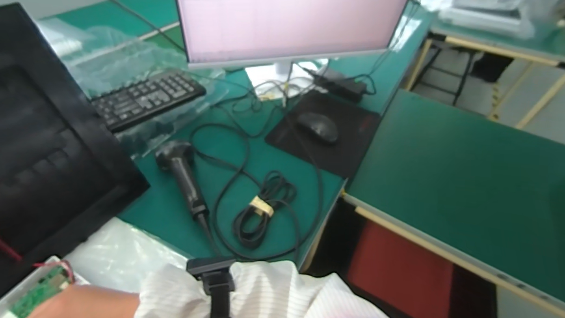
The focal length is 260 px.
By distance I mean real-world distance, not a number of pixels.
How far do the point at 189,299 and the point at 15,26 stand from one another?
1.205 feet

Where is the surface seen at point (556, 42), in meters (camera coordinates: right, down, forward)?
(1.268, -0.536, 1.196)

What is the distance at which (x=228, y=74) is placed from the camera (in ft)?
2.440

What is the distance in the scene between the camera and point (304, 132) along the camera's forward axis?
59.7cm

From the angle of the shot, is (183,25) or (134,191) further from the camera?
(183,25)

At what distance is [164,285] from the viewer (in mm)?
269

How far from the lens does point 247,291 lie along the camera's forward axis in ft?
0.978

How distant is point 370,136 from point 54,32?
0.936 metres

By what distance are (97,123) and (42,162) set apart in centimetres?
8.3

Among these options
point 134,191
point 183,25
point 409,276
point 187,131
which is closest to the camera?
point 134,191

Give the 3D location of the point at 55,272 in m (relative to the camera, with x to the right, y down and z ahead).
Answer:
(-0.314, 0.156, 0.358)

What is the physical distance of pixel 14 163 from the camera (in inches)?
12.67

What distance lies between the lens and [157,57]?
74.7 cm

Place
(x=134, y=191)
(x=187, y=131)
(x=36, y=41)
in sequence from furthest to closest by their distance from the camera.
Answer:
(x=187, y=131), (x=134, y=191), (x=36, y=41)

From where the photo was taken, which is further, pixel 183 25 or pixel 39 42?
pixel 183 25

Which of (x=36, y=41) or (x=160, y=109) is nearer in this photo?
(x=36, y=41)

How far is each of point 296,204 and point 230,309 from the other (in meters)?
0.219

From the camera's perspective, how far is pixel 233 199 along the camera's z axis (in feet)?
1.562

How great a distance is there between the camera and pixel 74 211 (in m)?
0.393

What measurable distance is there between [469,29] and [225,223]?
4.666 ft

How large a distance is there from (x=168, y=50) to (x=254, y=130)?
386mm

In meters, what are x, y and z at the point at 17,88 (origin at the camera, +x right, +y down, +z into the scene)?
(-0.319, -0.084, 0.311)

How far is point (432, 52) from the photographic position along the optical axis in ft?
6.149
